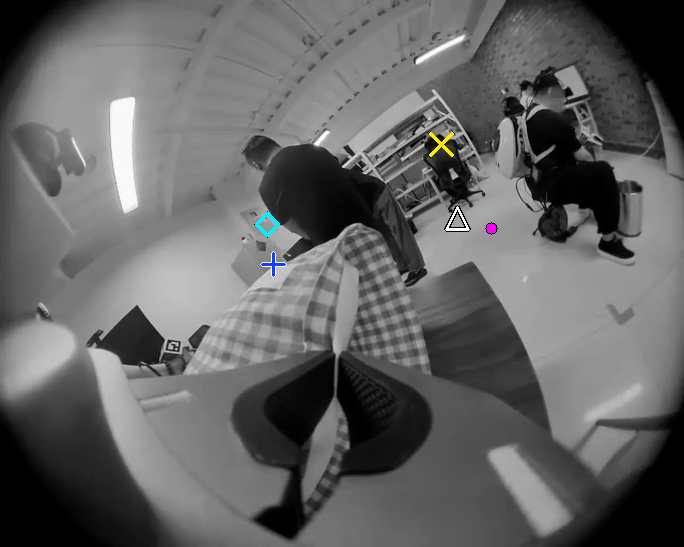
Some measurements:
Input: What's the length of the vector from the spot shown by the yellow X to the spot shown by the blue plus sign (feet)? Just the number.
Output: 9.3
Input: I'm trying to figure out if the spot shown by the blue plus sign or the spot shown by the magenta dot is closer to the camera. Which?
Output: spot shown by the magenta dot
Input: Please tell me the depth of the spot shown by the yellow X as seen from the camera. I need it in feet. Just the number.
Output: 5.7
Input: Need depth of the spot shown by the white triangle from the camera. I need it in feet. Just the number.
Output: 6.3
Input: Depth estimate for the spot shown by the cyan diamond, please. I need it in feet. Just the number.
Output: 9.1
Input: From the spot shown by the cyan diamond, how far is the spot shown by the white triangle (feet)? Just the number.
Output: 10.1
